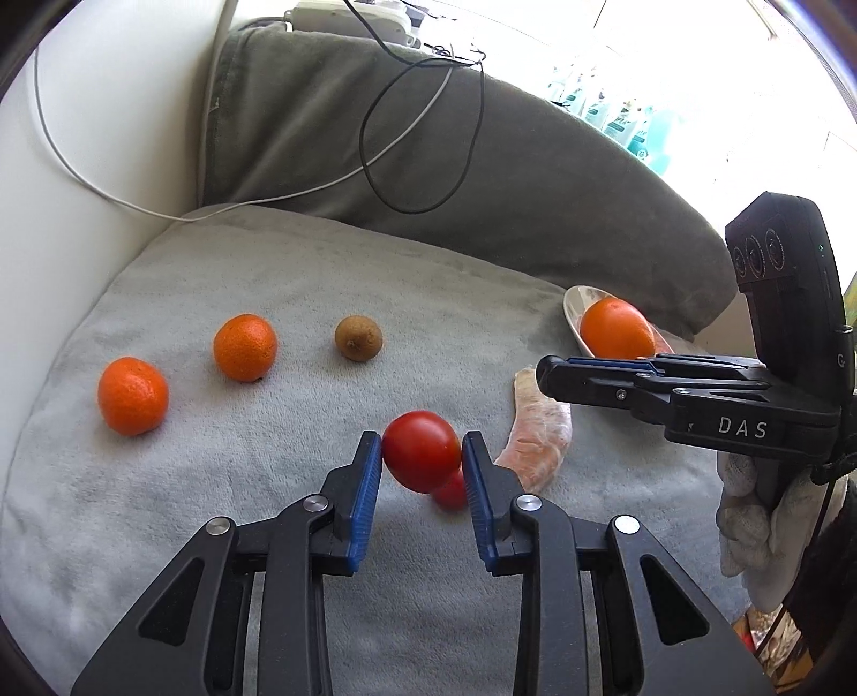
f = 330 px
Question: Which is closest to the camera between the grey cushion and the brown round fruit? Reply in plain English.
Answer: Of the grey cushion and the brown round fruit, the lower depth value goes to the brown round fruit.

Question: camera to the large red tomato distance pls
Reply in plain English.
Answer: The camera sees the large red tomato at a depth of 11.5 cm.

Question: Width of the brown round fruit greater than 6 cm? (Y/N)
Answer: N

